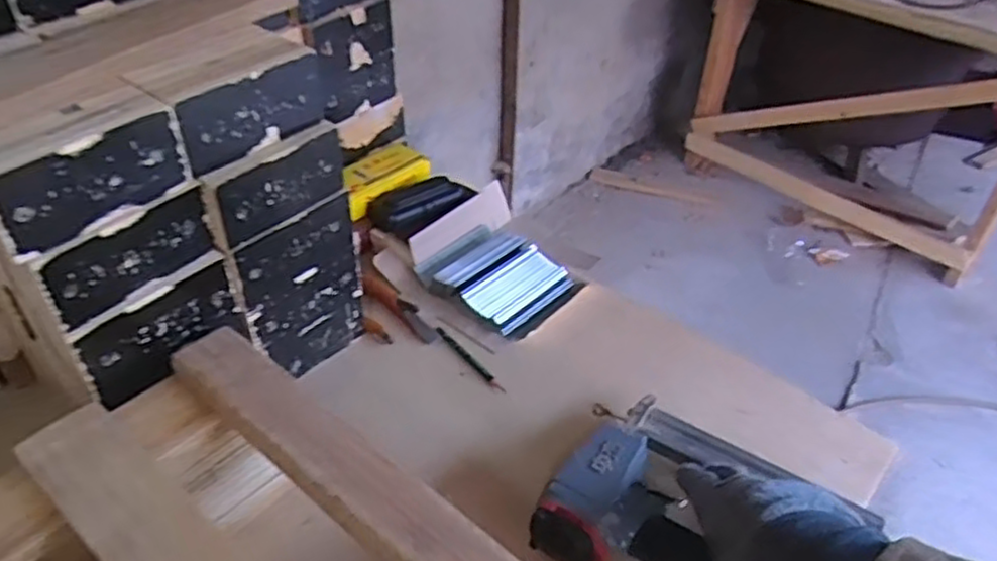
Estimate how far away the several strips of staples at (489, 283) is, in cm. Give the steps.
Edge pixels: (415, 268), (584, 285)
Actual size across the view ≈ 18.4 cm
Size in the image = √((584 - 415)² + (285 - 268)²) = 170 px
Focal length ≈ 720 px
Depth = focal length · actual size / size in the image = 720 · 18.4 / 170 = 77.9 cm
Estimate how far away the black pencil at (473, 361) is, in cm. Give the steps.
Edge pixels: (436, 328), (504, 393)
Actual size across the view ≈ 9.2 cm
Size in the image = √((504 - 436)² + (393 - 328)²) = 94 px
Depth = focal length · actual size / size in the image = 720 · 9.2 / 94 = 70.5 cm
